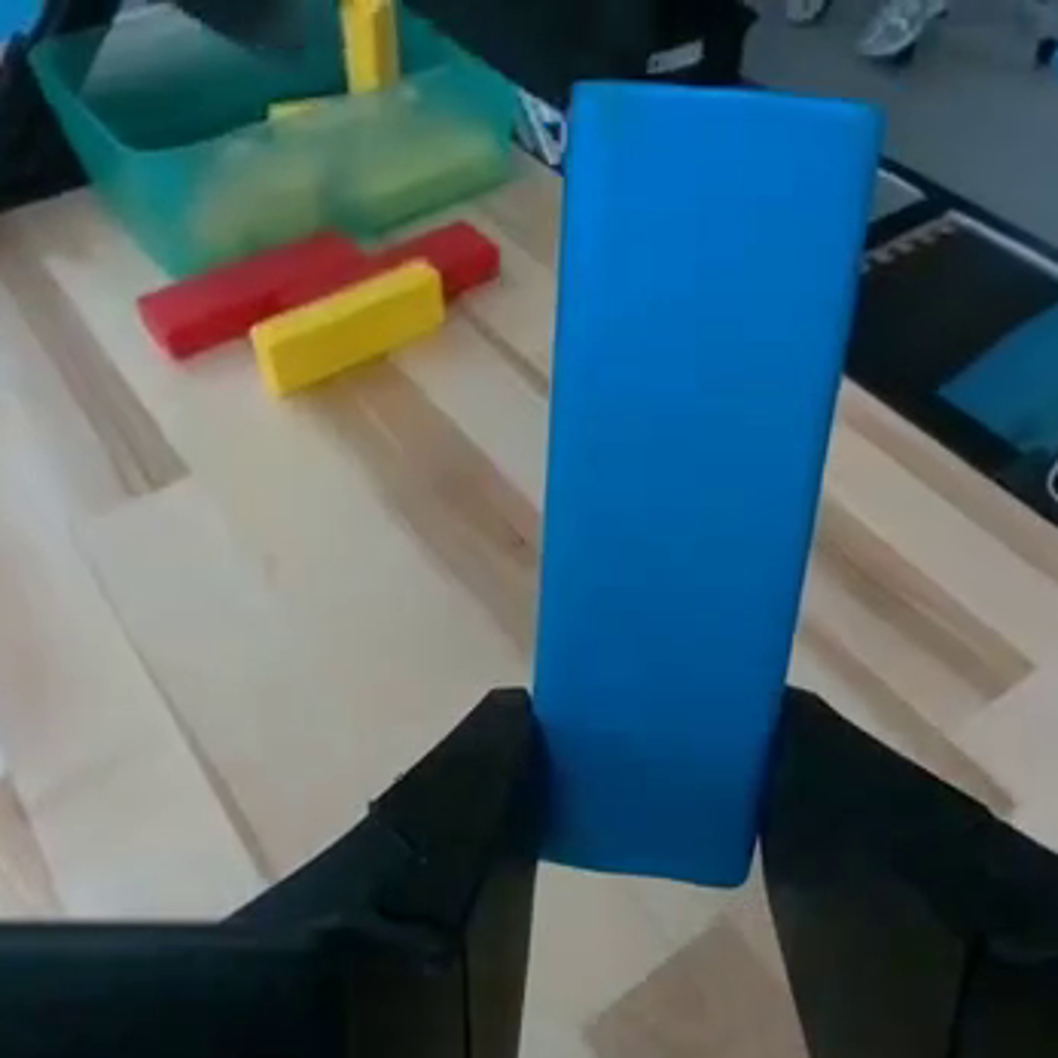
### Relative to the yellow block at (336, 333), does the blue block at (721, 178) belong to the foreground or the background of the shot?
the foreground

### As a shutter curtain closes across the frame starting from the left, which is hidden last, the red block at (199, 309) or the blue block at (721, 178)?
the blue block

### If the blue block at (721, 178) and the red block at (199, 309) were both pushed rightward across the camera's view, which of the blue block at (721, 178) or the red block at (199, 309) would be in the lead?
the blue block

